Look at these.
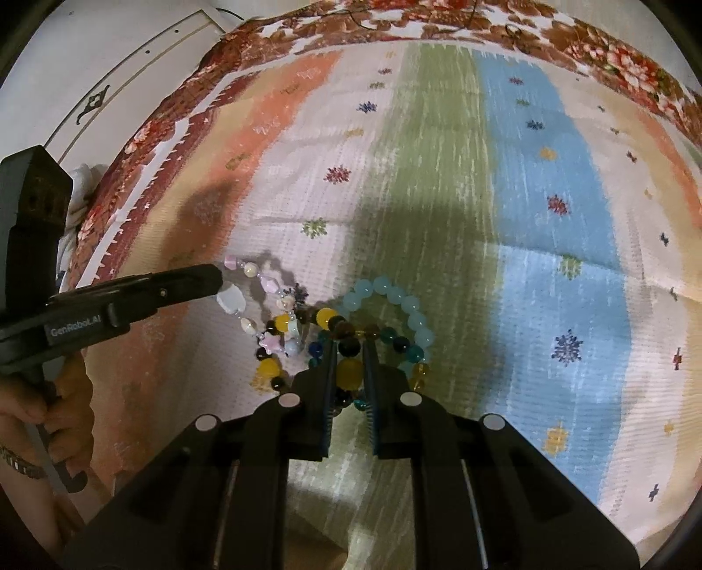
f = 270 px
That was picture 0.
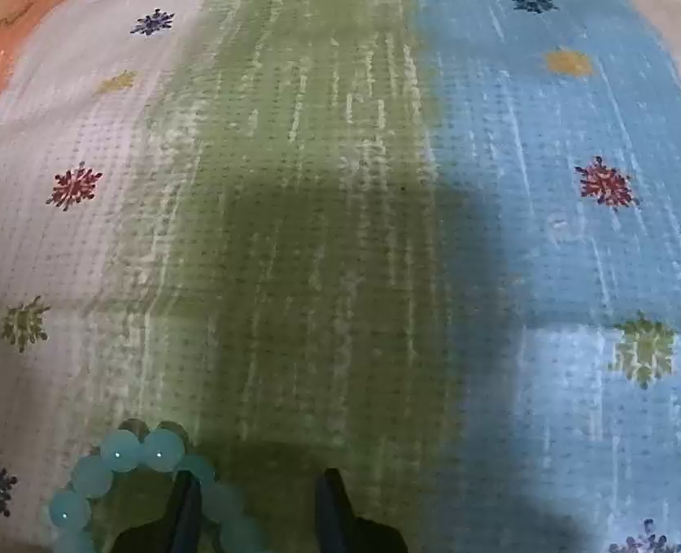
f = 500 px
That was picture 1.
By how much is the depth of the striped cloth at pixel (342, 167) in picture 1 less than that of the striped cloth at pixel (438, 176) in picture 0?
0.038 meters

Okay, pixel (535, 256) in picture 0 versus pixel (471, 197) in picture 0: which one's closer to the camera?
pixel (535, 256) in picture 0

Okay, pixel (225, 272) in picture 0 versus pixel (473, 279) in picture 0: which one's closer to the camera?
pixel (473, 279) in picture 0

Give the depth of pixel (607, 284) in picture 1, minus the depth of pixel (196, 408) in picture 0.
-0.032 meters

